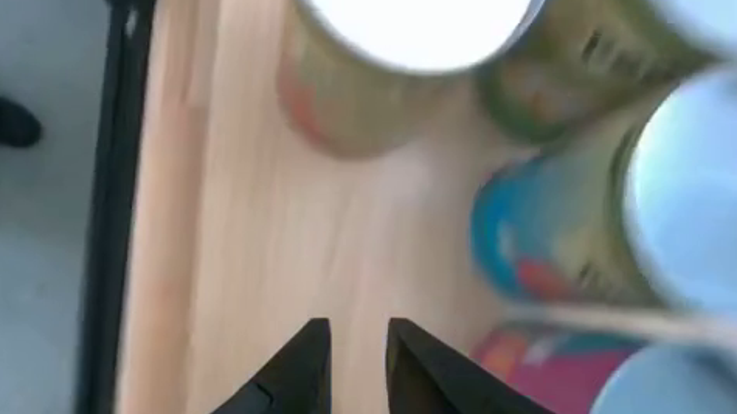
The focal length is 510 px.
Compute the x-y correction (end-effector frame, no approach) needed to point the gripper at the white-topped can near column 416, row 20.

0.6 inches right, 2.6 inches up.

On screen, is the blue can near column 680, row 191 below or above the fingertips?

Above.

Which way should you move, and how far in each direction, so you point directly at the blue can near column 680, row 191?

3.3 inches right, 1.0 inches up.

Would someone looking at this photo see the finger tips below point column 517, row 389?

No.

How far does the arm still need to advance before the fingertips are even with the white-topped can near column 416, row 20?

1.6 inches.

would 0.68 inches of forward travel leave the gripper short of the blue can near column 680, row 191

Yes.

